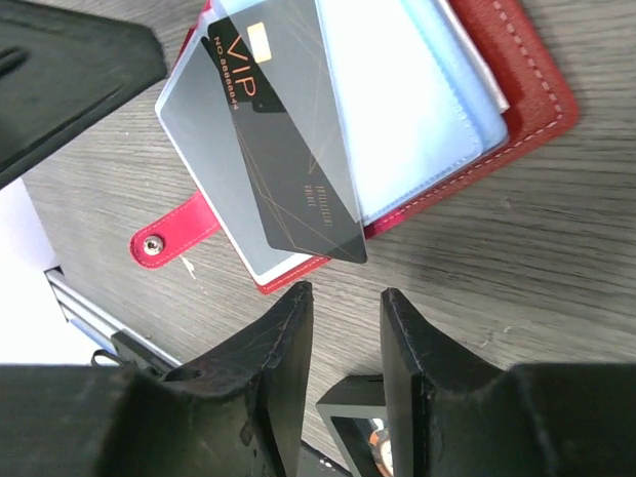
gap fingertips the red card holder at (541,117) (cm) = 8
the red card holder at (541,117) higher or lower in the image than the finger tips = higher
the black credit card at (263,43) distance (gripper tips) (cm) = 9
